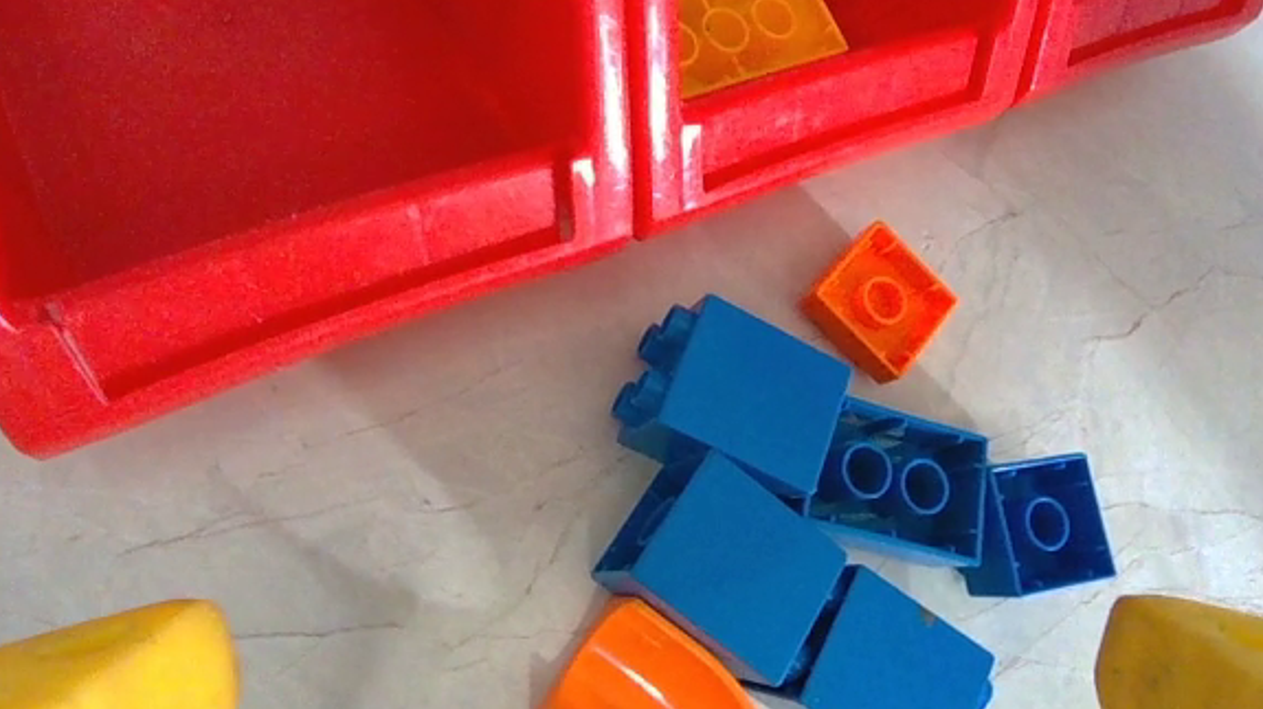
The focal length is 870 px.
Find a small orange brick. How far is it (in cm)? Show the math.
Location: (877, 306)
Edge pixels: (836, 264), (924, 346)
Span in pixels = sqrt((924 - 836)**2 + (346 - 264)**2) = 120 px
Physical span ~ 3.2 cm
Distance from the camera = focal length * physical span / span in pixels = 870 * 3.2 / 120 = 23.2 cm
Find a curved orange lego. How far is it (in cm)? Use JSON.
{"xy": [649, 707], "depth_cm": 17.9}
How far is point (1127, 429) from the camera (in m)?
0.259
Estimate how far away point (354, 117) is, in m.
0.206
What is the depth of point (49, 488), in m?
0.167
